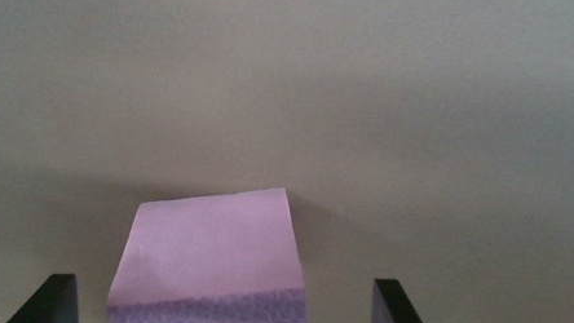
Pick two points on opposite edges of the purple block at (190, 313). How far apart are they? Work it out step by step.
Physical size ≈ 5.4 cm
Endpoints: (111, 321), (304, 302)
Size in the image = √((304 − 111)² + (321 − 302)²) = 194 px
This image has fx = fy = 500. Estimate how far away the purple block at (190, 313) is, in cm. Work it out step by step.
Distance from the camera = focal length × physical size / size in the image = 500 × 5.4 / 194 = 13.9 cm
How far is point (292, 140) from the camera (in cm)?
19.2
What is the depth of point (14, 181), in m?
0.196
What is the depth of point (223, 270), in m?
0.149
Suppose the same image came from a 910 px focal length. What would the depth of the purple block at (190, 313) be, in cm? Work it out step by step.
Distance from the camera = focal length × physical size / size in the image = 910 × 5.4 / 194 = 25.3 cm
